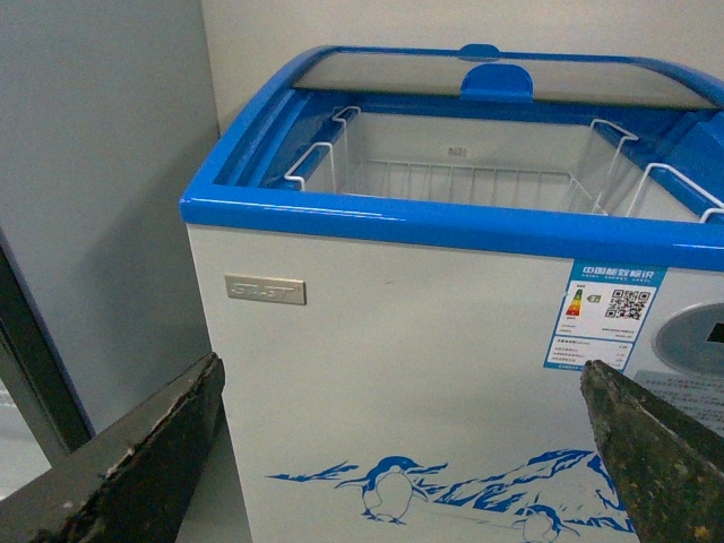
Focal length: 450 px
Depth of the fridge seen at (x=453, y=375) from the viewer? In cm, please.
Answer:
40.1cm
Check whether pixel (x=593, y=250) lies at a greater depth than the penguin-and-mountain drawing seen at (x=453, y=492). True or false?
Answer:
False
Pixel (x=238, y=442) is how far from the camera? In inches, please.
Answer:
19.9in
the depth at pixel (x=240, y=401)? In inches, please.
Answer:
18.3in
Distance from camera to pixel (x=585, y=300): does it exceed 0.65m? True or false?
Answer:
False
